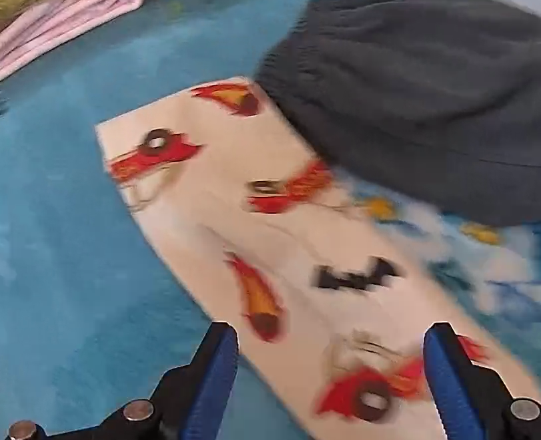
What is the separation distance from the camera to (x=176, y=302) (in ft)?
0.813

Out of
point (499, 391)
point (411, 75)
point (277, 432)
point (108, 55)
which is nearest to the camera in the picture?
point (499, 391)

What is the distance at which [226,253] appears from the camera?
260 mm

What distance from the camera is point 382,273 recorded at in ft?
0.832

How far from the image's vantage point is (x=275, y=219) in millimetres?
272

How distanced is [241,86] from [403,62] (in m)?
0.129

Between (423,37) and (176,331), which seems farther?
(423,37)

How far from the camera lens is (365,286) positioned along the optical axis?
0.249m

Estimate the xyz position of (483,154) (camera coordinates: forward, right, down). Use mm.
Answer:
(261, 151, -48)

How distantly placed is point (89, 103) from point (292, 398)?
0.302 m

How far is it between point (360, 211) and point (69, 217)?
214mm

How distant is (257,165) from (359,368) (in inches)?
6.03

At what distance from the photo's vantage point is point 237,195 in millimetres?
279

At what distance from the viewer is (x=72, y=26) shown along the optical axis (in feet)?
1.300

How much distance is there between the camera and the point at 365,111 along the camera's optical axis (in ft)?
0.885

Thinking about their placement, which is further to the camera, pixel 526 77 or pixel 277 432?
pixel 526 77

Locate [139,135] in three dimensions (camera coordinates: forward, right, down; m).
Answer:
(0.309, -0.104, -0.066)

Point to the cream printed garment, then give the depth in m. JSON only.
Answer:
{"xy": [262, 194], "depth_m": 0.279}
